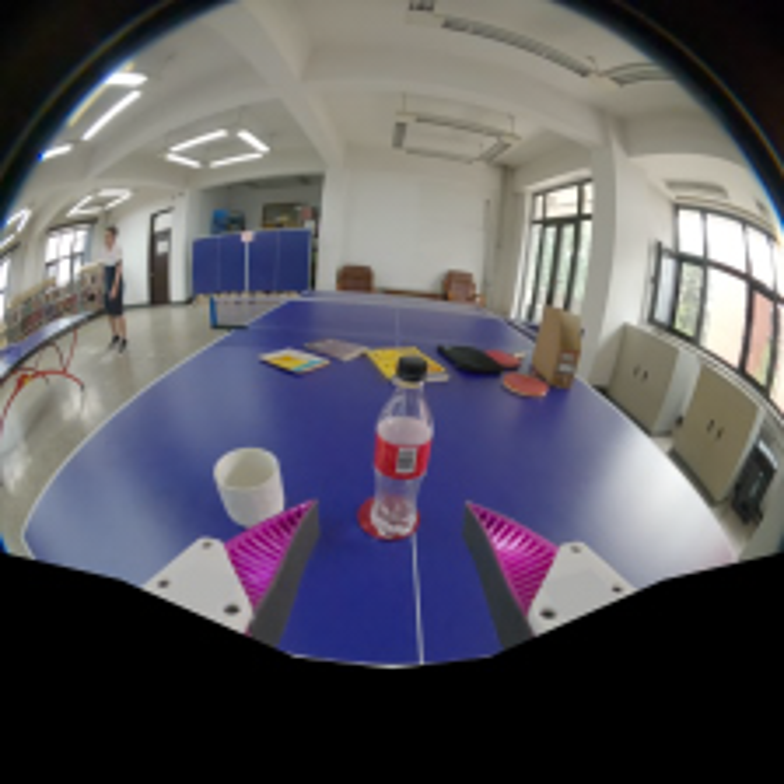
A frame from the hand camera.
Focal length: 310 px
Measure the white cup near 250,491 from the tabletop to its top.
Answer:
0.091 m
